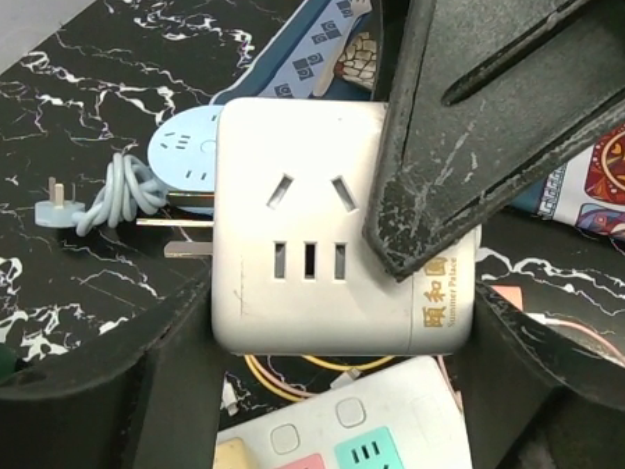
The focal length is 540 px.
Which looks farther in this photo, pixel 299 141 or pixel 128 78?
pixel 128 78

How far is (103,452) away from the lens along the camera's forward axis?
0.069 meters

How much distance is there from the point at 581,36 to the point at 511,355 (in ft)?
0.218

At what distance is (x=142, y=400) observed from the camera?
0.081m

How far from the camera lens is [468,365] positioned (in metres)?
0.129

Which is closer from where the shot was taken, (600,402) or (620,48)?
(600,402)

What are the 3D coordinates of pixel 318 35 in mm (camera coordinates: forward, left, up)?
(569, -6, 211)

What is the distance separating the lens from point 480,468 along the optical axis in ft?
0.383

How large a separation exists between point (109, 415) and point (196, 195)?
1.236 ft

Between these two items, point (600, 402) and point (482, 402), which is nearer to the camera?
point (600, 402)

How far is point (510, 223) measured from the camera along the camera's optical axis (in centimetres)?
41.9

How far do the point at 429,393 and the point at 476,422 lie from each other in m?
0.217

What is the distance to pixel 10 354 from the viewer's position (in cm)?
39.8

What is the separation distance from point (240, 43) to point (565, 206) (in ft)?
1.220

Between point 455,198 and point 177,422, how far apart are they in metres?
0.067

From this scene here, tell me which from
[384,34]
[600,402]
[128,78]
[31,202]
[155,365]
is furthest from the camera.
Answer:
[128,78]

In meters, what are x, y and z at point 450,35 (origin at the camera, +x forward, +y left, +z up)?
(0.107, -0.028, 0.041)

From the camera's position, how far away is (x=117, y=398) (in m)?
0.073

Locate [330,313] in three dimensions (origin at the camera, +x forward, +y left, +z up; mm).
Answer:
(114, -4, -17)

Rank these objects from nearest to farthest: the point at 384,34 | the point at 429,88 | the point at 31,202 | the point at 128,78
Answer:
the point at 429,88, the point at 384,34, the point at 31,202, the point at 128,78

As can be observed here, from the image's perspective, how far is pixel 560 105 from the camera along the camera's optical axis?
0.349 ft

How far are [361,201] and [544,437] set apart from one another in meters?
0.057

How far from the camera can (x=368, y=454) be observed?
31.4 cm
